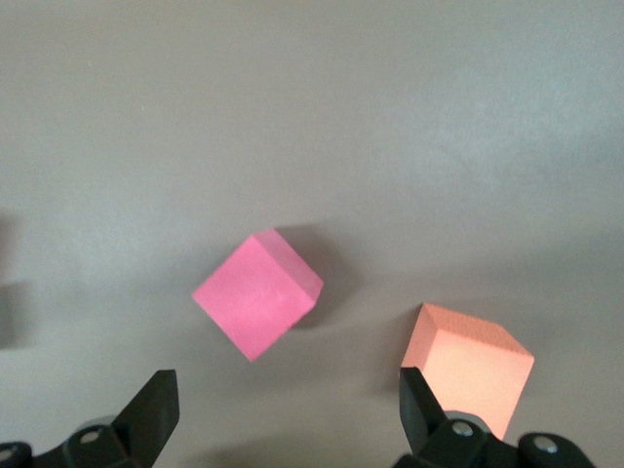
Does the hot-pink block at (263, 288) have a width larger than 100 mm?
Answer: no
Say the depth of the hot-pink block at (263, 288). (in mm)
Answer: I'd estimate 239 mm.
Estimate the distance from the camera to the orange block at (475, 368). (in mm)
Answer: It's about 230 mm away.
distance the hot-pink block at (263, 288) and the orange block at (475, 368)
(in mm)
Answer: Approximately 140 mm.
